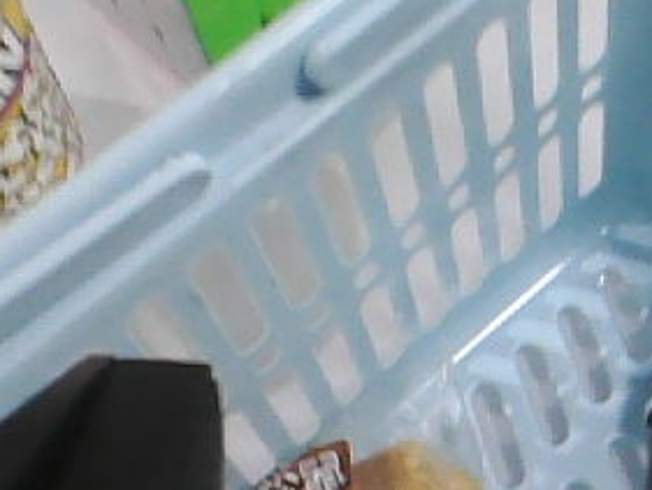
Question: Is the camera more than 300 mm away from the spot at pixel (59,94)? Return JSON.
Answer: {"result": true}

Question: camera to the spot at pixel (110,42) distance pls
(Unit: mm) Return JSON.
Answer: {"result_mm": 502}

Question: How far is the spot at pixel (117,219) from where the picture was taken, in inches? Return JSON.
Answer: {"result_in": 10.0}

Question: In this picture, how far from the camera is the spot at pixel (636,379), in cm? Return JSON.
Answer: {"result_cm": 40.1}

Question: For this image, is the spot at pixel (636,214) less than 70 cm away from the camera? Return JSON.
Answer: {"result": true}

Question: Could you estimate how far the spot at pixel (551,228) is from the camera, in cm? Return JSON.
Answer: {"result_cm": 40.8}

